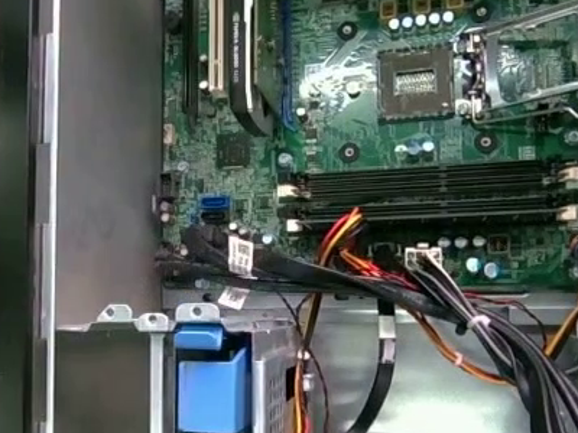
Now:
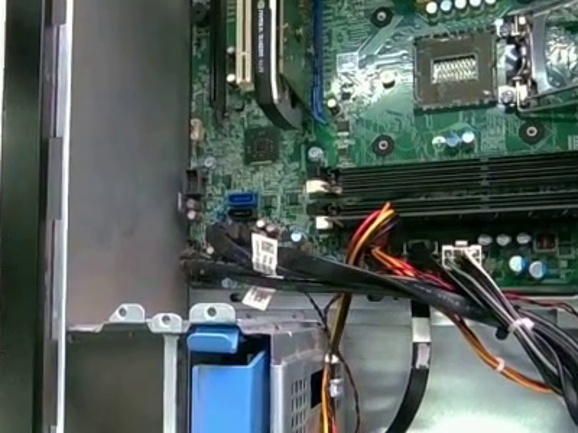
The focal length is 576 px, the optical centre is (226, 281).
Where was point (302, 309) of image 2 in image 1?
[274, 308]
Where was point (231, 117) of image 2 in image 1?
[204, 123]
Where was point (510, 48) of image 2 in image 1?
[466, 64]
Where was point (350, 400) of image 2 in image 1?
[319, 394]
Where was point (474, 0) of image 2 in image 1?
[433, 18]
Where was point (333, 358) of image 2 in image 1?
[305, 354]
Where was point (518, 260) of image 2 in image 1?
[474, 261]
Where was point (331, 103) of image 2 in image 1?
[300, 111]
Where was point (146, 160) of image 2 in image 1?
[123, 164]
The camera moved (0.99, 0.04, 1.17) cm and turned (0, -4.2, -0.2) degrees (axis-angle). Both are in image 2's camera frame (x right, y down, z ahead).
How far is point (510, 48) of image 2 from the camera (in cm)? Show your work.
Same point in image 1: (466, 64)
Lens distortion: small
With the camera's turn undone = (466, 64) rotated by (0, 4.2, 0.2) degrees = (518, 57)
Shift in y = 57 - 48 = 9 px, too small to triangulate
Depth ~ 29.6 cm
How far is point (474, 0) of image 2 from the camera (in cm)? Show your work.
Same point in image 1: (433, 18)
Lens distortion: small
With the camera's turn undone = (433, 18) rotated by (0, 4.2, 0.2) degrees = (483, 11)
Shift in y = 11 - 0 = 11 px
Pixels from centre = 11 - 281 = -270 px
Depth = (focal length * move down - pixels from centre * move ahead) / shift = (576 * 0.04 - (-270) * 1.17) / 11 = (23.04 - (-315.9)) / 11 = 338.94 / 11 = 30.8 cm
